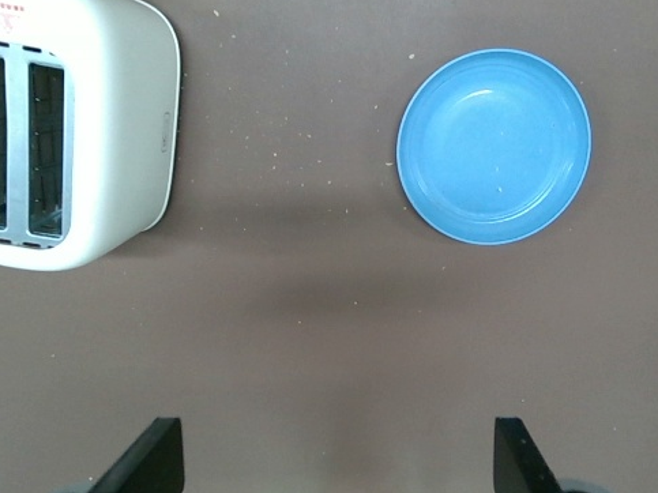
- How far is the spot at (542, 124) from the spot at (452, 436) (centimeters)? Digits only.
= 38.9
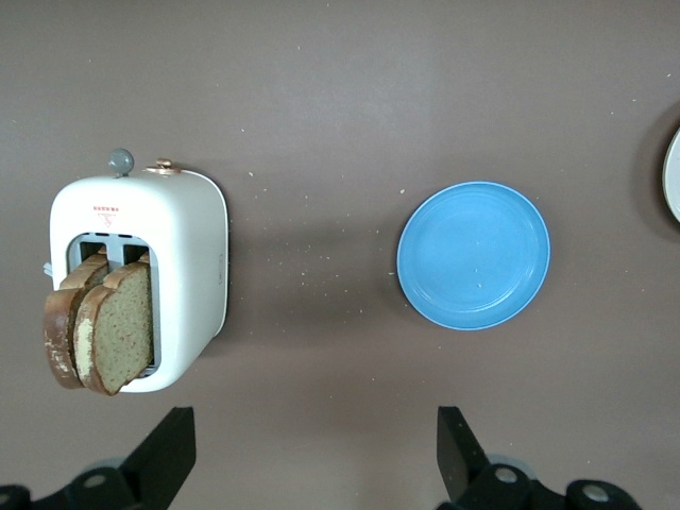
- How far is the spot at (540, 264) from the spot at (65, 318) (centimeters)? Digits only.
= 53.1
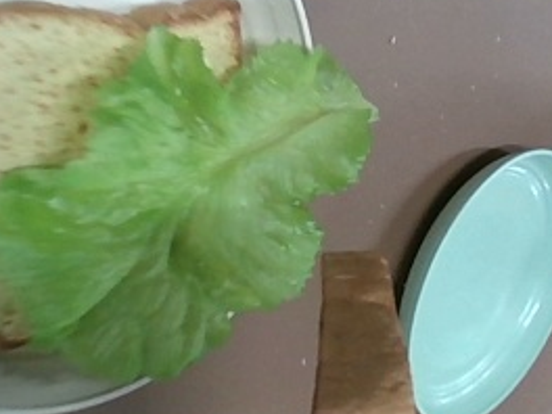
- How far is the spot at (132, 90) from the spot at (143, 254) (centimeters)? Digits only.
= 5.9
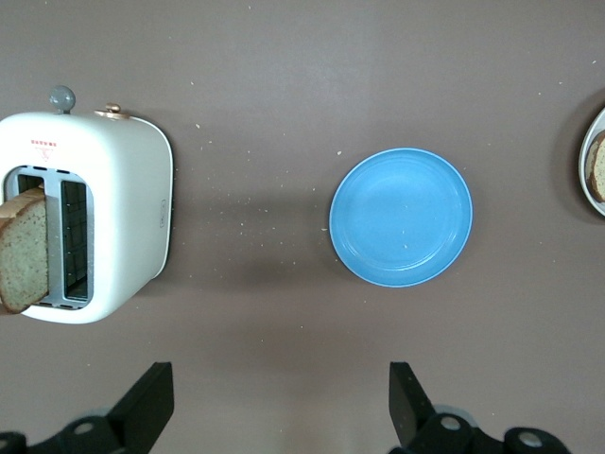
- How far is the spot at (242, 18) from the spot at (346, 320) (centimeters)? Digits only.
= 44.9
